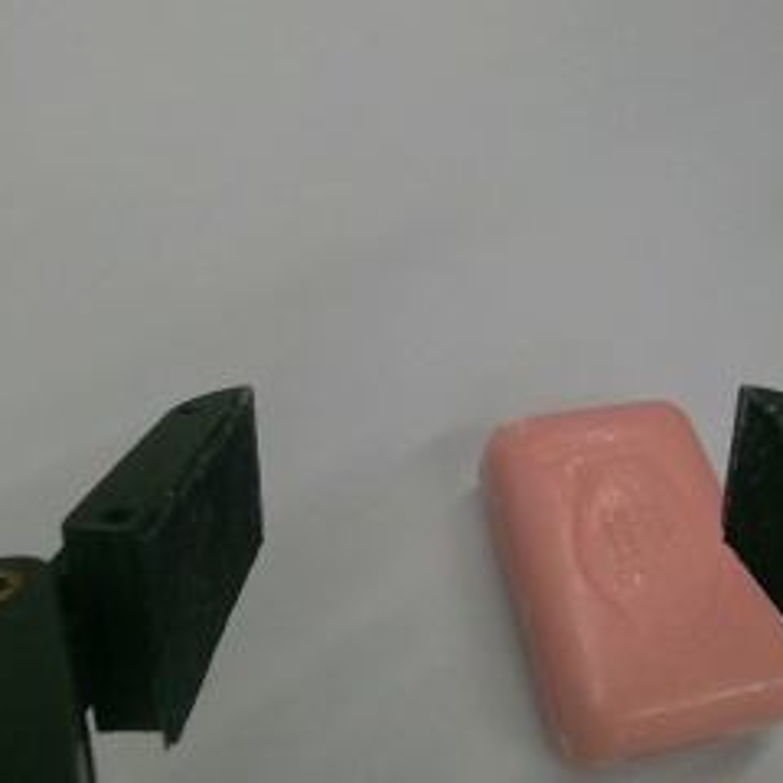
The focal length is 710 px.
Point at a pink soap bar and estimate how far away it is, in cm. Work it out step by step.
Position in the image: (670, 670)
Edge pixels: (600, 408), (688, 742)
Apparent span = sqrt((688 - 600)**2 + (742 - 408)**2) = 345 px
Physical span ~ 7.6 cm
Distance from the camera = focal length * physical span / apparent span = 710 * 7.6 / 345 = 15.6 cm
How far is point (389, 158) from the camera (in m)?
0.267
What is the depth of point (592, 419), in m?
0.176
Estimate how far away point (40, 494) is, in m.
0.182
